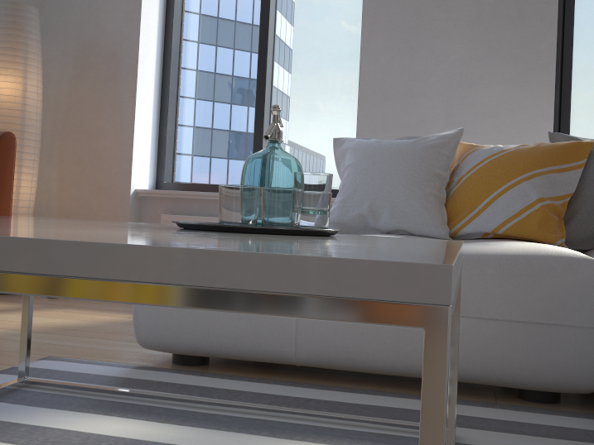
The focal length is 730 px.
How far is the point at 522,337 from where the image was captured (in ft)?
6.47

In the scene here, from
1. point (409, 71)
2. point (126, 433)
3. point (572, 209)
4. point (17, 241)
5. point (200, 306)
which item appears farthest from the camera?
point (409, 71)

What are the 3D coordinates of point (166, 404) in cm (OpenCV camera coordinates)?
(-31, 44, 179)

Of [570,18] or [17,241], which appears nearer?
[17,241]

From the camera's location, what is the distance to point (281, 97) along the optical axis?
451cm

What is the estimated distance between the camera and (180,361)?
231 cm

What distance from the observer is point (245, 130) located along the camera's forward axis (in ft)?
15.0

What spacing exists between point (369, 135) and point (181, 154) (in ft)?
4.42

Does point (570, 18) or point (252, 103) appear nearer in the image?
point (570, 18)

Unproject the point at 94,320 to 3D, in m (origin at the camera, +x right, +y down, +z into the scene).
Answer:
(-0.86, 0.42, 3.12)

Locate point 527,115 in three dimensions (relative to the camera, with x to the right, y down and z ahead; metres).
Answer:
(1.17, -0.55, 3.74)

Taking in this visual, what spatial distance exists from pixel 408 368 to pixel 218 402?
580 millimetres

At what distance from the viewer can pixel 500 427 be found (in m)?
1.74

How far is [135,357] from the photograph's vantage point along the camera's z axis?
2.38 metres

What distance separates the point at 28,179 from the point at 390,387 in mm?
2539

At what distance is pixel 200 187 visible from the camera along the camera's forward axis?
4.50 meters

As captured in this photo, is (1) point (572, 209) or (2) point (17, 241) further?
(1) point (572, 209)

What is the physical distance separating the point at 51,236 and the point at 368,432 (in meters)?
1.09

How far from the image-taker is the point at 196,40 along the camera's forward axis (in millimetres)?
4645

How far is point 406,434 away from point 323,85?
10.2ft

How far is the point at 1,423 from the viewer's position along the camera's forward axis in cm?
155

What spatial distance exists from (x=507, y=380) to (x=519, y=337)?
0.12 m

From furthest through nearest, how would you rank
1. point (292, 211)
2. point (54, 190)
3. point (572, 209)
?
1. point (54, 190)
2. point (572, 209)
3. point (292, 211)
